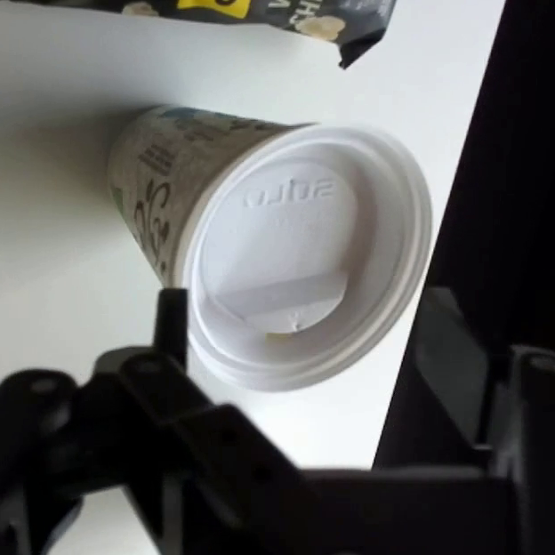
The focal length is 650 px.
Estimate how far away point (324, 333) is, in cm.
22.6
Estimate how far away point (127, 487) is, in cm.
12.0
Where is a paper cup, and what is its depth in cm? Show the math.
Pixel: (276, 213)
Edge pixels: (247, 387), (279, 126)
Span in pixels = sqrt((279 - 247)^2 + (387 - 126)^2) = 263 px
True span: about 8.6 cm
Distance from the camera = focal length * true span / span in pixels = 650 * 8.6 / 263 = 21.3 cm
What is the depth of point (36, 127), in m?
0.275
